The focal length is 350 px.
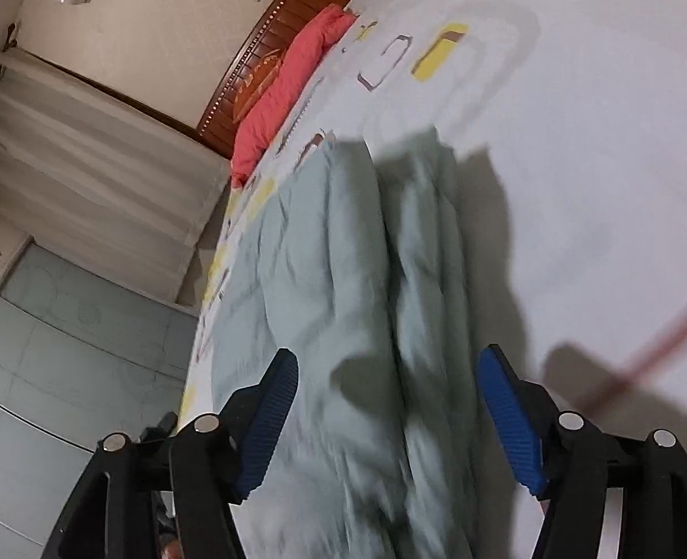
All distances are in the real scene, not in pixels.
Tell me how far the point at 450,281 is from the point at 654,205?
10.3 centimetres

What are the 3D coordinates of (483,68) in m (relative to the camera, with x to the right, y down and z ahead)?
(0.109, -0.172, 0.226)

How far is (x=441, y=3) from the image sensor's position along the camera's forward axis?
365mm

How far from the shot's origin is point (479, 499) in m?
0.123

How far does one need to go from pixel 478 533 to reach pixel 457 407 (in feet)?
0.206

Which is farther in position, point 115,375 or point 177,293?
point 177,293

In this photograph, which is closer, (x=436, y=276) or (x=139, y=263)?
(x=436, y=276)

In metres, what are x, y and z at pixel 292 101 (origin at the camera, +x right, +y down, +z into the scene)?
(-0.218, -0.686, 1.212)

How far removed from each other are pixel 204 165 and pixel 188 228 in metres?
0.428

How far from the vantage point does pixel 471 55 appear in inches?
9.75

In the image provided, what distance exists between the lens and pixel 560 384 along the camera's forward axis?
0.114 metres

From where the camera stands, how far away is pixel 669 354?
7.8 centimetres

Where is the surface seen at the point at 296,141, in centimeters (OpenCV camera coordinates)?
(-11.8, -32.6, 77.3)

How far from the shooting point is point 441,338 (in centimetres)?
14.4

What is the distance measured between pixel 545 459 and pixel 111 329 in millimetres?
2733

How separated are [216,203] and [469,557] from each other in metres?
2.202

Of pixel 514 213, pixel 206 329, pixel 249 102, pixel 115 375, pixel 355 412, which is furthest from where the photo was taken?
pixel 115 375

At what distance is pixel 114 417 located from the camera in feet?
5.658

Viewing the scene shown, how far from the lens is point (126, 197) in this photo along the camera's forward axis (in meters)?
1.847

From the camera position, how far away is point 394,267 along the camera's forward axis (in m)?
0.163

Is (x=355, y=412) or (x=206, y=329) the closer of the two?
(x=355, y=412)

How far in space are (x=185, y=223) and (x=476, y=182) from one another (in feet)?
7.113

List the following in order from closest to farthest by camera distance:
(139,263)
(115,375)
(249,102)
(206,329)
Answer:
(206,329)
(249,102)
(115,375)
(139,263)
